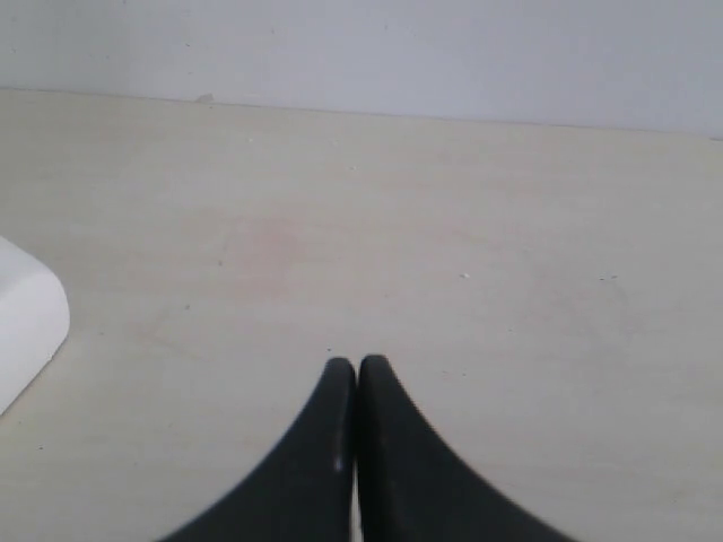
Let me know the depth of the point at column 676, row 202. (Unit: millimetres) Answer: 549 millimetres
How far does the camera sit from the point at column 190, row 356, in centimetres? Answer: 36 centimetres
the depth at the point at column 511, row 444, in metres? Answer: 0.32 metres
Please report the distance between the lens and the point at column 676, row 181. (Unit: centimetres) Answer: 59 centimetres
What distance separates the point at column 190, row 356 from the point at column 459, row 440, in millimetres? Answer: 176 millimetres
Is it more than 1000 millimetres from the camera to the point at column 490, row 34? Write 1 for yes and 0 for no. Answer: 0
